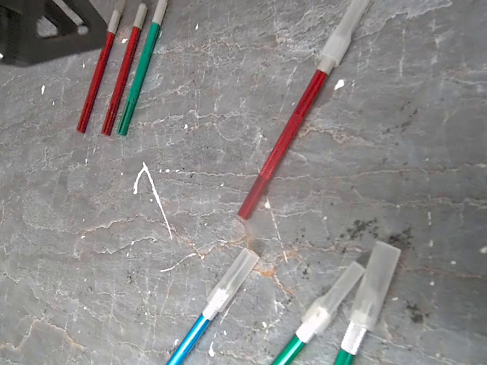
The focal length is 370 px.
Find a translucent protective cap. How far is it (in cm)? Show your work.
Position in the image: (318, 316)
Edge pixels: (298, 338), (362, 266)
Size in the image = √((362 - 298)² + (338 - 266)²) = 96 px
Actual size ≈ 4.7 cm
Distance = focal length × actual size / size in the image = 370 × 4.7 / 96 = 18.1 cm
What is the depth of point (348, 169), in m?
0.205
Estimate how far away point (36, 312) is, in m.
0.346
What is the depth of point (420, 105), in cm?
19.0
